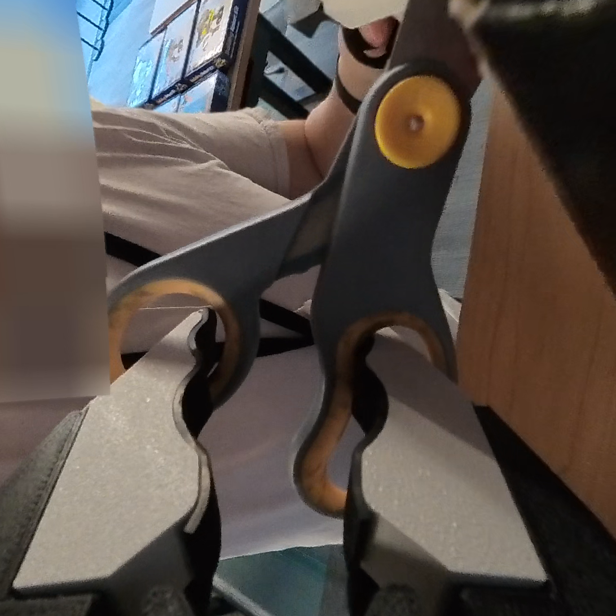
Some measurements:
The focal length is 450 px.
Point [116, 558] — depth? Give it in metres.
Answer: 0.060 metres
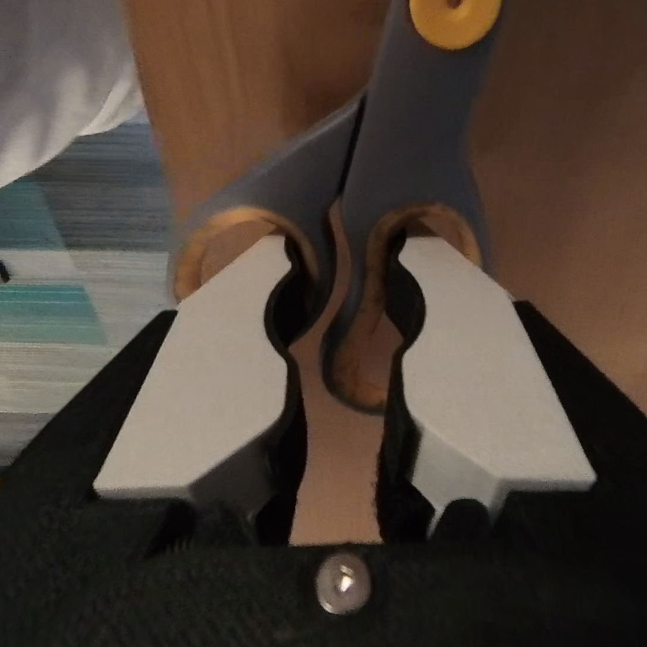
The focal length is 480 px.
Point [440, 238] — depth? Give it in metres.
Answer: 0.112 metres
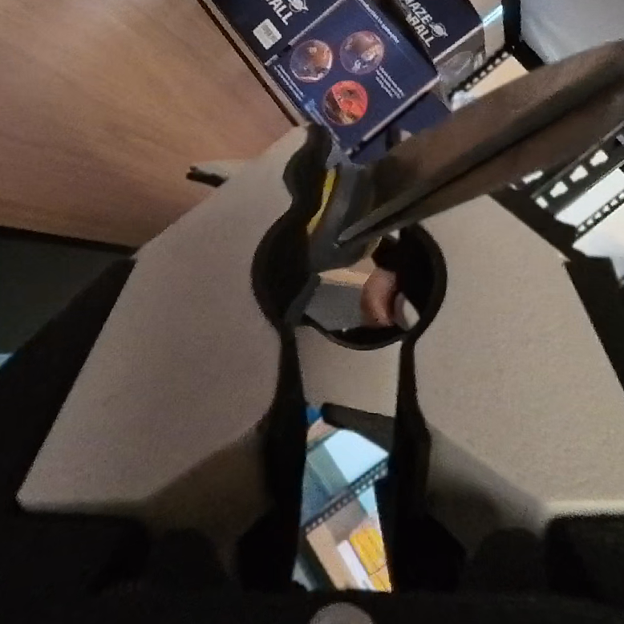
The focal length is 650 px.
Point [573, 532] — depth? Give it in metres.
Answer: 0.065 metres
